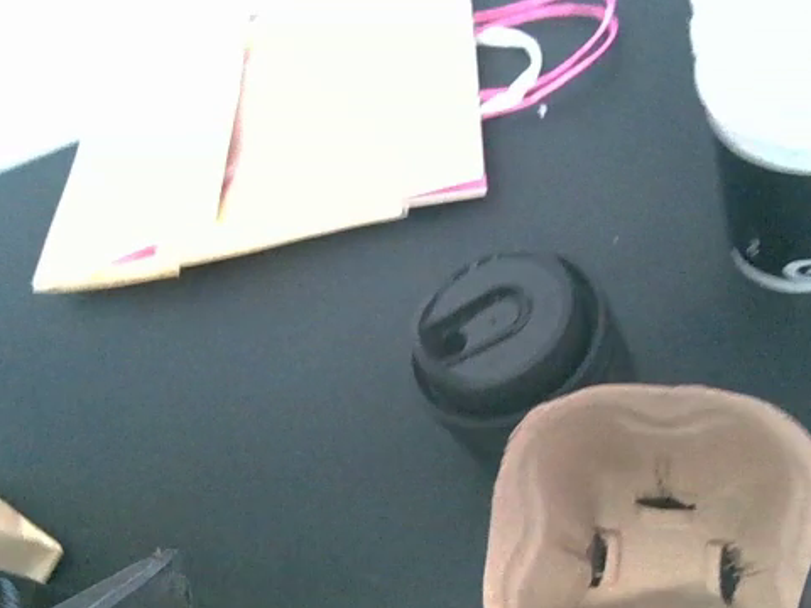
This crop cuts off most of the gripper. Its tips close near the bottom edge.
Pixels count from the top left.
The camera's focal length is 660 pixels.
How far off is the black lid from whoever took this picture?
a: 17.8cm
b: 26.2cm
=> b: 26.2cm
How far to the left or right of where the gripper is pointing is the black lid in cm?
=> 0.5cm to the right
